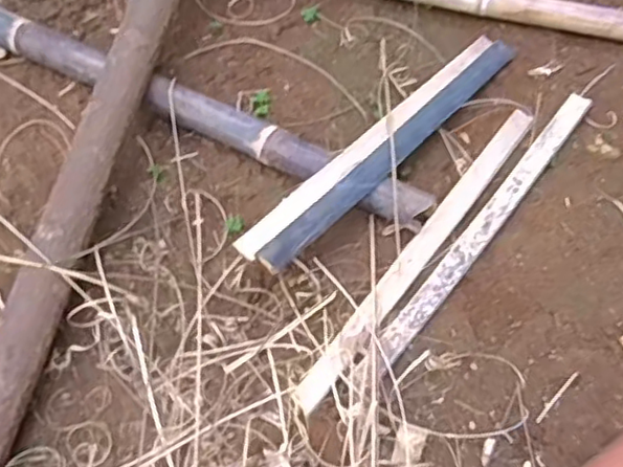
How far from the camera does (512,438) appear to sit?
652mm

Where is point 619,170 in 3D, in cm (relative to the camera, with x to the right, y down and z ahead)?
(36.1, -7.4, 77.3)

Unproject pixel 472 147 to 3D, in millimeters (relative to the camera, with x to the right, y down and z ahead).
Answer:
(197, -106, 814)

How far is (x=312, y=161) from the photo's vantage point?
77.7 centimetres

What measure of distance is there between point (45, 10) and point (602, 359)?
0.84 metres

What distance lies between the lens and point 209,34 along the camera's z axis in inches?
35.98

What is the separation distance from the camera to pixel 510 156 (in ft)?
2.61

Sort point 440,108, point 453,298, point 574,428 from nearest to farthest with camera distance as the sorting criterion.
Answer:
1. point 574,428
2. point 453,298
3. point 440,108

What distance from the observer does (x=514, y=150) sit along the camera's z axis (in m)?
0.80

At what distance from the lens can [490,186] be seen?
2.561ft

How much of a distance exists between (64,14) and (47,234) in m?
0.39

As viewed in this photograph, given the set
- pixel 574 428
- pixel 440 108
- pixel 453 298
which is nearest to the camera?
pixel 574 428

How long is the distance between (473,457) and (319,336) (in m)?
0.20

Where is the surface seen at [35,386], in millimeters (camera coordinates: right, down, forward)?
(-278, 155, 692)

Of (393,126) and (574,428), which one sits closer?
(574,428)

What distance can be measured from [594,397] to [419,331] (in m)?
0.18

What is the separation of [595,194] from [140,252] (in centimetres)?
52.5

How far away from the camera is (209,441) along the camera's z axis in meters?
0.67

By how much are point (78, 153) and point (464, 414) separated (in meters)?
0.49

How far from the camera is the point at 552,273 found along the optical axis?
727mm

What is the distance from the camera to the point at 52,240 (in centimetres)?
71.3

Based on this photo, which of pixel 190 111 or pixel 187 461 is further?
pixel 190 111
